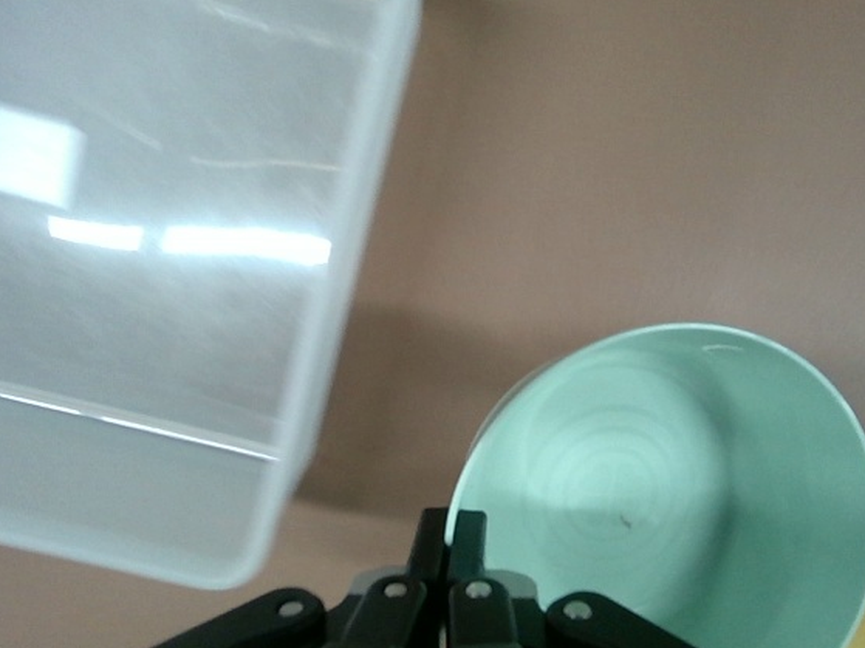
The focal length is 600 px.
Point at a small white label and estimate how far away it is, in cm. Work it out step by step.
Pixel: (36, 150)
Edges: (19, 195), (40, 116)
Apparent size = √((40 − 19)² + (195 − 116)²) = 82 px
Real size ≈ 3.6 cm
Depth = focal length × real size / apparent size = 600 × 3.6 / 82 = 26.3 cm
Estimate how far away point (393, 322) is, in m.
0.28
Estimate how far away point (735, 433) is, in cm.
19.6
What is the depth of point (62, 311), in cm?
26.7
